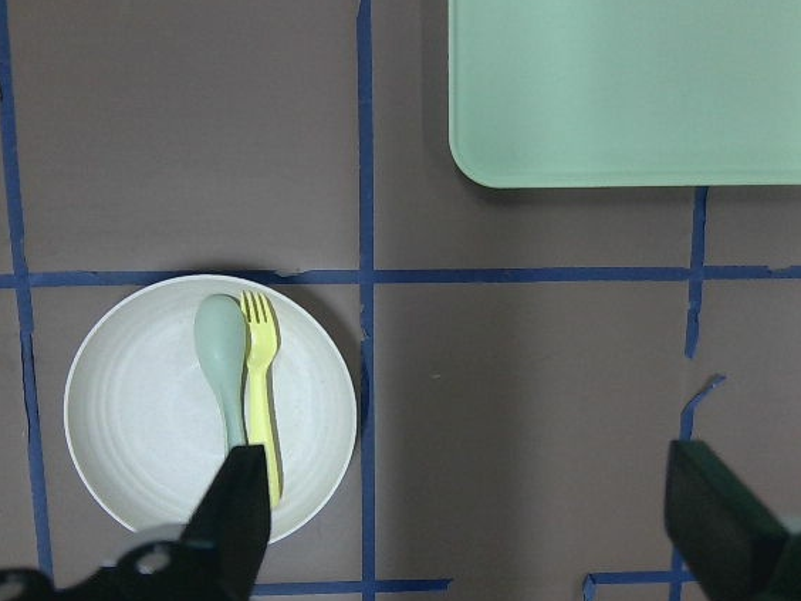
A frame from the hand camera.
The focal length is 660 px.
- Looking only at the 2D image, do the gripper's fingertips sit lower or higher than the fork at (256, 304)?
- The gripper's fingertips are lower in the 2D image.
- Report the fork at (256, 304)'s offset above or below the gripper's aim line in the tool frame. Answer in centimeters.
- The up/down offset of the fork at (256, 304) from the tool axis, in the end effector's frame, is 2.7 centimeters down.
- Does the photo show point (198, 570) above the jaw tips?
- No.
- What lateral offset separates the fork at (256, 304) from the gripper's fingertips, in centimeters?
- The TCP must translate sideways to align with the fork at (256, 304), by 12.9 centimeters left.
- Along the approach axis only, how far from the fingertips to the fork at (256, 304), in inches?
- Moving straight along its axis, the tool tip reaches the level of the fork at (256, 304) after 11.7 inches.
